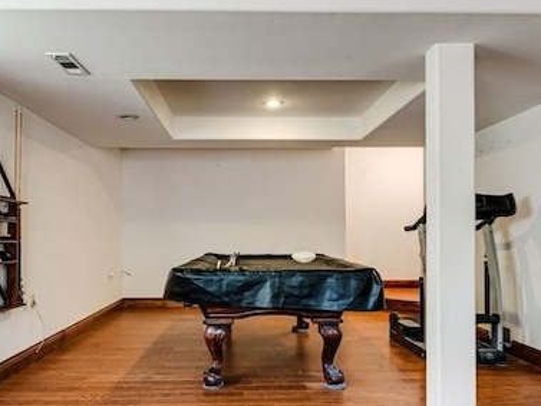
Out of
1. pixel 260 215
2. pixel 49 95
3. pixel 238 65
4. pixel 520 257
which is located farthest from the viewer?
pixel 260 215

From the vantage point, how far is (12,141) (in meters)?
3.47

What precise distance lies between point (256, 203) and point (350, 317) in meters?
2.00

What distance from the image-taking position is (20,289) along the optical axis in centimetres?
336

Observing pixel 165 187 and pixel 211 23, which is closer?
pixel 211 23

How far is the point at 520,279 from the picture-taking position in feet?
12.8

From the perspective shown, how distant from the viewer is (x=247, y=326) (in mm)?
5235

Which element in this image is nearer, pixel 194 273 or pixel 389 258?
pixel 194 273

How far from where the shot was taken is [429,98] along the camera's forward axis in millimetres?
2574

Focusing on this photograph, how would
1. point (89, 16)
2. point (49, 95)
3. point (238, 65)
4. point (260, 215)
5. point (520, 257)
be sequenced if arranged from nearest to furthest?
point (89, 16), point (238, 65), point (49, 95), point (520, 257), point (260, 215)

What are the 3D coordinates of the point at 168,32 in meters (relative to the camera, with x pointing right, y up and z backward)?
(-0.50, 0.83, -2.28)

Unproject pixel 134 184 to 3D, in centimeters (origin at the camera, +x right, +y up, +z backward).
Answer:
(-191, 25, -633)

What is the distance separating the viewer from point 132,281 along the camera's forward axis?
6.23 m

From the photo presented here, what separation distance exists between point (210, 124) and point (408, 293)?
3.90 meters

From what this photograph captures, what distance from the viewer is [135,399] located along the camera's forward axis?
2.81m

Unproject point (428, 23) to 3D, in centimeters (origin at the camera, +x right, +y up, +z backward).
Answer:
(74, 83, -225)

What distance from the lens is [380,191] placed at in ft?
25.2

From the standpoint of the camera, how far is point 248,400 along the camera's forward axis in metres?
2.83

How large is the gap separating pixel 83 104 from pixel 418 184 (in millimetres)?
5714

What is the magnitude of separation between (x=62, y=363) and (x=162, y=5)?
293 centimetres

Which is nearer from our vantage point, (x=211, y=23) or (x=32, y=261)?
(x=211, y=23)

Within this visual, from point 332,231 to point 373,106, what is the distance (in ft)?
7.31

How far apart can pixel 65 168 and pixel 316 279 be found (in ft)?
9.42
